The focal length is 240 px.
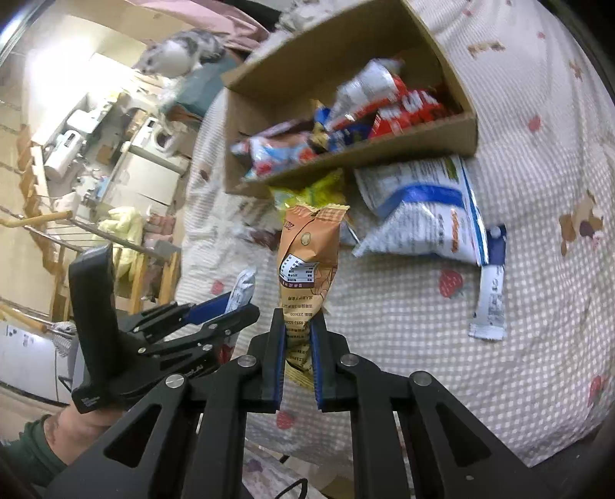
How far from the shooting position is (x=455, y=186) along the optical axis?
0.156 metres

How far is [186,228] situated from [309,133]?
370 millimetres

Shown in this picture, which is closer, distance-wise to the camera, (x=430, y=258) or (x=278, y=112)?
(x=430, y=258)

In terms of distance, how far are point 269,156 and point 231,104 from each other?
138 mm

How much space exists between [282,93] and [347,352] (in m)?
0.373

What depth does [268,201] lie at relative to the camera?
1.124ft

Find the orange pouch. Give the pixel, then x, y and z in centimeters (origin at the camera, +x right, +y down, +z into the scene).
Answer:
[308,269], at (0.5, 0.7, 10.9)

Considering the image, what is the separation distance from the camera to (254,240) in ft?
1.051

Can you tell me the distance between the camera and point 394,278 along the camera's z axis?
198mm

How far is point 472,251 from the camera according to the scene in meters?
0.141

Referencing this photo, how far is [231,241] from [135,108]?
311.1cm

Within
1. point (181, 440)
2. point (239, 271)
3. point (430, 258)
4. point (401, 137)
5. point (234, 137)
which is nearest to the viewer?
point (181, 440)

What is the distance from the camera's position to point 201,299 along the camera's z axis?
352mm

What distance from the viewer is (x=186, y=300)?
1.166 ft

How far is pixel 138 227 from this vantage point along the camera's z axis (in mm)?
1844

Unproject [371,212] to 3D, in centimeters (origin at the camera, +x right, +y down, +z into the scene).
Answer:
(7.4, -4.3, 22.9)

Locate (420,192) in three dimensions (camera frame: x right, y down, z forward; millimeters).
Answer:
(93, -48, 159)

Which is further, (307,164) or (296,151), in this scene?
(296,151)
